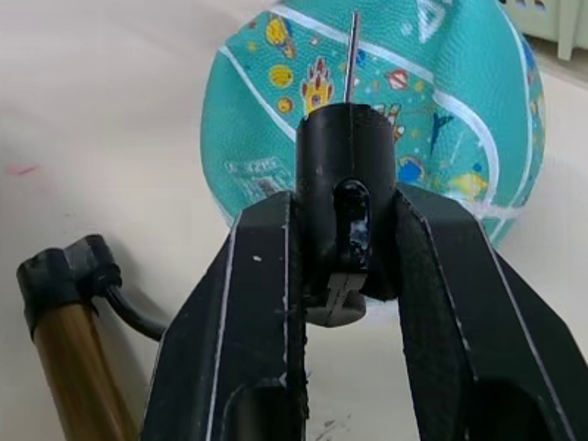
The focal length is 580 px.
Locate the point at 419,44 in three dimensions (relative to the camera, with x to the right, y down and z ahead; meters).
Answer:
(0.056, -0.079, 0.250)

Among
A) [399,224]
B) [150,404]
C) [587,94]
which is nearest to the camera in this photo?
[150,404]

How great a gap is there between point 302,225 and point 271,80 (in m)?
0.200

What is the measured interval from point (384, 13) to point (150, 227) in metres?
0.176

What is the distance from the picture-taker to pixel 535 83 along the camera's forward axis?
255mm

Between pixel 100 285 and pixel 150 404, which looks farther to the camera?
pixel 100 285

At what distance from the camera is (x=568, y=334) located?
66 mm

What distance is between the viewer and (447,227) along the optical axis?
0.079 metres

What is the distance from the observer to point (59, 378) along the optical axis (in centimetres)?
24.4

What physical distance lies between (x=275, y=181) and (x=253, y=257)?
7.90 inches

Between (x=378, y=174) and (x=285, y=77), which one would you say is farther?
(x=285, y=77)

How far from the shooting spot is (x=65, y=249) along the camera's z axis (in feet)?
0.983

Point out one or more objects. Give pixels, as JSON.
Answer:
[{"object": "needle", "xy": [352, 68]}]

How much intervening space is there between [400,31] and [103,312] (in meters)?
0.197

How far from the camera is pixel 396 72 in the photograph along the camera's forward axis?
0.255 meters

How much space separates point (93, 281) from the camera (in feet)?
0.942

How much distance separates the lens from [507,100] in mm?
241

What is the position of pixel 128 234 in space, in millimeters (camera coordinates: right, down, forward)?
(-94, 7, 326)
